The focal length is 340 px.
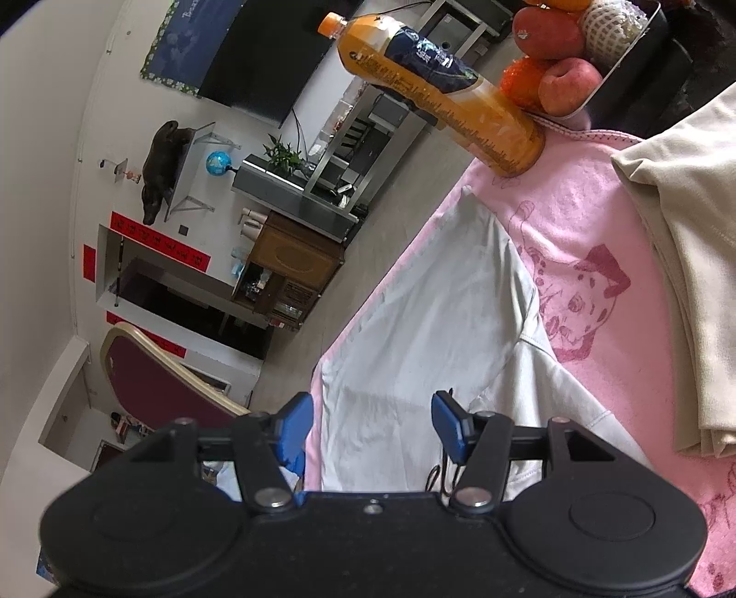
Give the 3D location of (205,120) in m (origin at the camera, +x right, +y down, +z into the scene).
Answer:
(-1.217, -1.401, 1.940)

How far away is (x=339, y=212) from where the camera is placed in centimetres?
233.6

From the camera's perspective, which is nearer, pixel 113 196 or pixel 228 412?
pixel 228 412

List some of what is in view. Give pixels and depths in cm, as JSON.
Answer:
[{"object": "orange drink bottle", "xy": [442, 88], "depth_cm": 29.9}, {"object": "pink towel", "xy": [598, 221], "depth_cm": 24.3}, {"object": "white garment", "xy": [437, 322], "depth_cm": 41.3}]

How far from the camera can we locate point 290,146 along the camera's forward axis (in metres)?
2.169

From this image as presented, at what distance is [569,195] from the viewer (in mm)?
286

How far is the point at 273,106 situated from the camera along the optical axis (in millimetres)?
1915

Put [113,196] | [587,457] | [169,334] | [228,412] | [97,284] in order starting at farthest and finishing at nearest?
[169,334] > [97,284] > [113,196] > [228,412] > [587,457]

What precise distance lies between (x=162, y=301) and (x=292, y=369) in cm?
220.4

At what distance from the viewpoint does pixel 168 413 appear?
709mm

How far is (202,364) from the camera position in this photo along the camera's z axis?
3.645m

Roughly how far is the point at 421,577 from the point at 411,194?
1.920m

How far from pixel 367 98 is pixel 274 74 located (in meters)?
0.655

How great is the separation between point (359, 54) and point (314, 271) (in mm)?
2232

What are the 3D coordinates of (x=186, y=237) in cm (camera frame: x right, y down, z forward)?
(-162.0, -66.4, 256.0)

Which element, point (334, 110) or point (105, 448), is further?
point (105, 448)

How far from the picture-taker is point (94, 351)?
10.567 feet

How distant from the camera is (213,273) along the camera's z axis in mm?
2825
